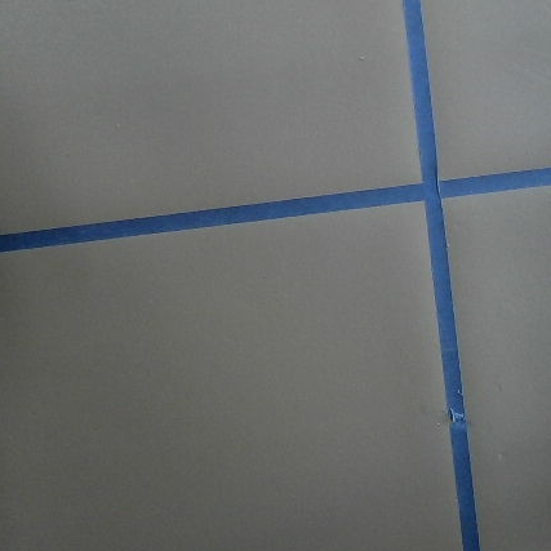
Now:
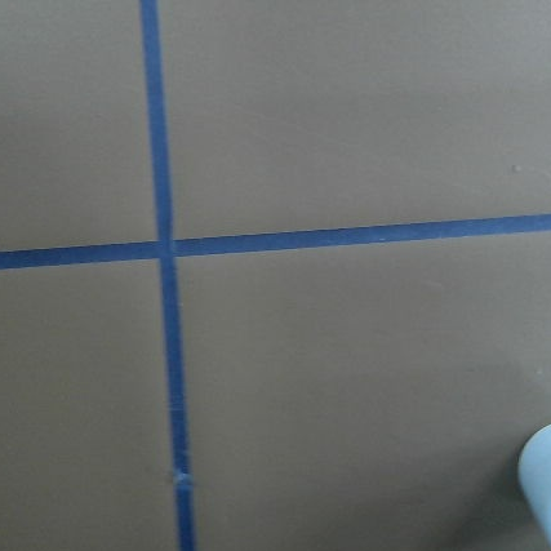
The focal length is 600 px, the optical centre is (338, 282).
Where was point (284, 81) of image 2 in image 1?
[545, 12]
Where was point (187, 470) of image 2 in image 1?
[462, 409]
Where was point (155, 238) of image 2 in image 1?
[422, 180]
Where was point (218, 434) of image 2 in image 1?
[491, 373]
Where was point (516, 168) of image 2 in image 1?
out of view
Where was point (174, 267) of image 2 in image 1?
[442, 208]
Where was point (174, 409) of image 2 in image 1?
[447, 350]
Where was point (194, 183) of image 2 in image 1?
[458, 123]
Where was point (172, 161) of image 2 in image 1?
[435, 102]
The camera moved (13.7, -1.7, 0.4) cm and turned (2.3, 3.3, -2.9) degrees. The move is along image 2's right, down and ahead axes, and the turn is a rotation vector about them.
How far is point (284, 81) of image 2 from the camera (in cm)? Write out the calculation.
In image 1: (545, 12)
Lens distortion: small
With the camera's turn undone = (545, 12) rotated by (-2.3, -3.3, 2.9) degrees = (516, 55)
Disparity in x = 516 - 284 = 232 px
Pixels from centre = 516 - 338 = 178 px
Depth = (focal length * move right - pixels from centre * move ahead) / disparity = (600 * 13.7 - 178 * 0.4) / 232 = (8220 - 71.2) / 232 = 8148.8 / 232 = 35.1 cm
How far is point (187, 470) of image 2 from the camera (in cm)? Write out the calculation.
In image 1: (462, 409)
Lens distortion: small
With the camera's turn undone = (462, 409) rotated by (-2.3, -3.3, 2.9) degrees = (420, 438)
Disparity in x = 420 - 187 = 233 px
Pixels from centre = 420 - 338 = 82 px
Depth = (focal length * move right - pixels from centre * move ahead) / disparity = (600 * 13.7 - 82 * 0.4) / 233 = (8220 - 32.8) / 233 = 8187.2 / 233 = 35.1 cm
